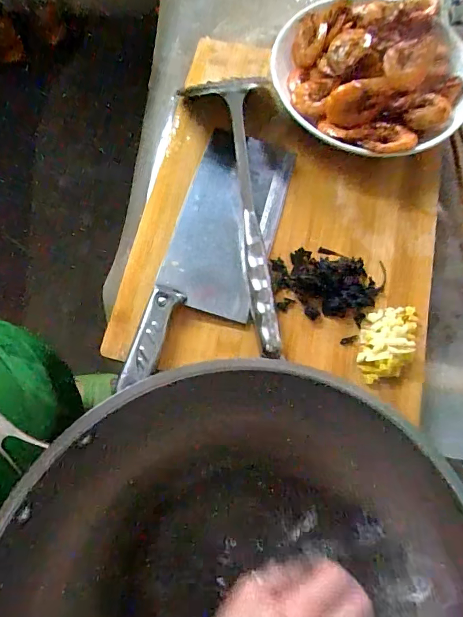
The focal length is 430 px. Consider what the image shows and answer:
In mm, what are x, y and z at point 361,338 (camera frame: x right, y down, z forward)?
(115, 26, 391)

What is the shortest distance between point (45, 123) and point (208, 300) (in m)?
0.199

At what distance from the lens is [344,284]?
405 mm

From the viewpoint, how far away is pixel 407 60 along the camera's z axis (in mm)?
418

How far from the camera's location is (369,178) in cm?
43.2

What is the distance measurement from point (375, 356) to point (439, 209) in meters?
0.175

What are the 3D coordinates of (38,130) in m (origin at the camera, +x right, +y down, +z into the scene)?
(-0.157, -0.146, 0.339)

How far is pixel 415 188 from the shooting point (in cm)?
43.6

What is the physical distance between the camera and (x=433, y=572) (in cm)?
34.4

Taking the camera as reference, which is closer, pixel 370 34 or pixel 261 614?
pixel 261 614

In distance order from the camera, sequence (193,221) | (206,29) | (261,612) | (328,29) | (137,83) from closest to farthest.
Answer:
(137,83)
(261,612)
(193,221)
(328,29)
(206,29)

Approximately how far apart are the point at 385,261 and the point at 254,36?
31.3cm

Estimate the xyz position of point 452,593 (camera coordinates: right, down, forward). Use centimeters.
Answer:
(16.4, 21.1, 33.7)

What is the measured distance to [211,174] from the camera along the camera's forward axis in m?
0.431

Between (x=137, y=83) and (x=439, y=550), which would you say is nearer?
(x=137, y=83)

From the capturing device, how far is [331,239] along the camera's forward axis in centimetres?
41.9

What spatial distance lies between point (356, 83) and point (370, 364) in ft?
0.866

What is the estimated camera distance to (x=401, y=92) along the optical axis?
42.4cm

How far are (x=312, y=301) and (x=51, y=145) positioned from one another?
0.266 meters

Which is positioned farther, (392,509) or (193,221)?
(193,221)

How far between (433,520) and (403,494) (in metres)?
0.026

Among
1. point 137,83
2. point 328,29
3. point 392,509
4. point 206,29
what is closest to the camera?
point 137,83

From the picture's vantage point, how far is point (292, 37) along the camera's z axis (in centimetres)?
46.3
